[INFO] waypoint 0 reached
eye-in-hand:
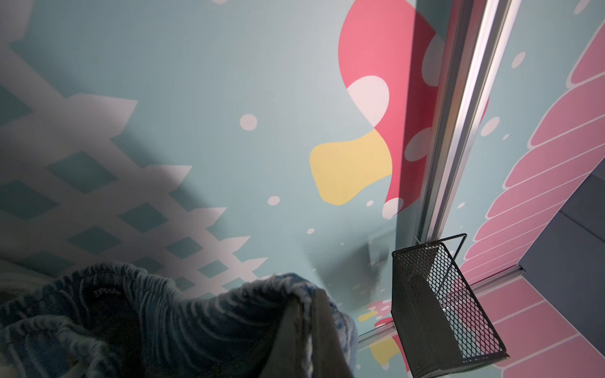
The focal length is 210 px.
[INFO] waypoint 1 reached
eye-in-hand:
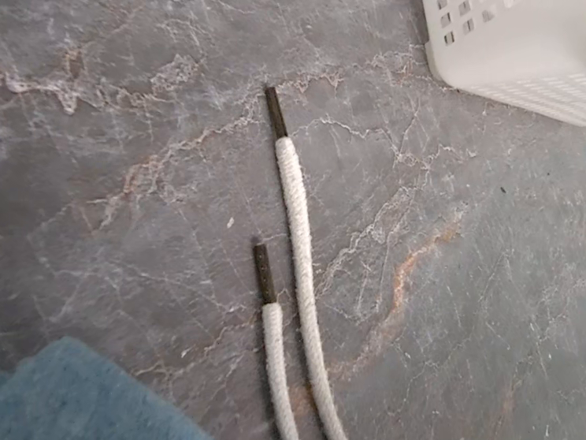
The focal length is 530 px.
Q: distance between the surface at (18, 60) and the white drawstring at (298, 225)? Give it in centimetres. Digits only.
10.1
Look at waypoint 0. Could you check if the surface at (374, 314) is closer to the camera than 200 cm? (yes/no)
yes
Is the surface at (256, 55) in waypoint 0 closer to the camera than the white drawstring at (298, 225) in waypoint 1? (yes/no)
yes
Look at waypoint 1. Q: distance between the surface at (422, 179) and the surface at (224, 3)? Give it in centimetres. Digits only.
12.8
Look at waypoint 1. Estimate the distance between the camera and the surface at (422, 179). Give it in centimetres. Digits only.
26.6
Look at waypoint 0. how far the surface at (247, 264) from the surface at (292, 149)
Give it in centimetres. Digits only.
19.0
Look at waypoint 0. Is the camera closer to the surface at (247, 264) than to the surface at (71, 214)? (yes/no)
no
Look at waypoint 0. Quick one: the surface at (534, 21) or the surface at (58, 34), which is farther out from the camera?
surface at (534, 21)
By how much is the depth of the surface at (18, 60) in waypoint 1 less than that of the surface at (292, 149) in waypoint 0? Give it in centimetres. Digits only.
7.2
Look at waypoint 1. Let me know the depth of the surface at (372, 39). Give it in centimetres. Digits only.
25.9
